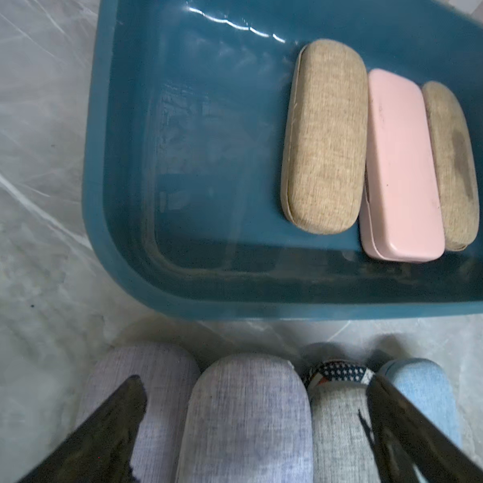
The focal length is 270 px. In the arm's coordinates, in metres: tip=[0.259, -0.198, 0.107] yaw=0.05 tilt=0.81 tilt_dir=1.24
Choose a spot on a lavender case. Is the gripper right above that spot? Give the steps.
Lavender case: pixel (247, 417)
Going straight down, the gripper lands at: (229, 375)
Offset right in the picture ≈ 0.007 m
Offset up in the picture ≈ -0.015 m
Picture right, in the arm's axes = (cos(yaw), sin(yaw)) = (cos(0.05), sin(0.05)) = (0.999, 0.050)
Picture up, in the arm's axes = (-sin(yaw), cos(yaw)) = (-0.050, 0.999)
Move = offset right × picture right + offset up × picture up = 0.007 × (0.999, 0.050) + (-0.015) × (-0.050, 0.999) = (0.008, -0.015) m
New position = tip + move = (0.259, -0.198) + (0.008, -0.015) = (0.267, -0.213) m
Distance to move = √(0.008² + (-0.015)²) = 0.017 m
Lined up (within 0.02 m)? 0.017 < 0.02, so yes
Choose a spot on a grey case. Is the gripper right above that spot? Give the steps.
Grey case: pixel (336, 431)
Going straight down, the gripper lands at: (229, 375)
Offset right in the picture ≈ 0.057 m
Offset up in the picture ≈ -0.028 m
Picture right, in the arm's axes = (cos(yaw), sin(yaw)) = (cos(0.05), sin(0.05)) = (0.999, 0.050)
Picture up, in the arm's axes = (-sin(yaw), cos(yaw)) = (-0.050, 0.999)
Move = offset right × picture right + offset up × picture up = 0.057 × (0.999, 0.050) + (-0.028) × (-0.050, 0.999) = (0.058, -0.025) m
New position = tip + move = (0.259, -0.198) + (0.058, -0.025) = (0.317, -0.223) m
Distance to move = √(0.058² + (-0.025)²) = 0.063 m
Lined up (within 0.02 m)? 0.063 ≥ 0.02, so no
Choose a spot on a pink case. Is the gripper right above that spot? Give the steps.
Pink case: pixel (399, 167)
Going straight down, the gripper lands at: (229, 375)
Offset right in the picture ≈ 0.152 m
Offset up in the picture ≈ 0.140 m
Picture right, in the arm's axes = (cos(yaw), sin(yaw)) = (cos(0.05), sin(0.05)) = (0.999, 0.050)
Picture up, in the arm's axes = (-sin(yaw), cos(yaw)) = (-0.050, 0.999)
Move = offset right × picture right + offset up × picture up = 0.152 × (0.999, 0.050) + 0.140 × (-0.050, 0.999) = (0.145, 0.147) m
New position = tip + move = (0.259, -0.198) + (0.145, 0.147) = (0.404, -0.051) m
Distance to move = √(0.145² + 0.147²) = 0.206 m
Lined up (within 0.02 m)? 0.206 ≥ 0.02, so no
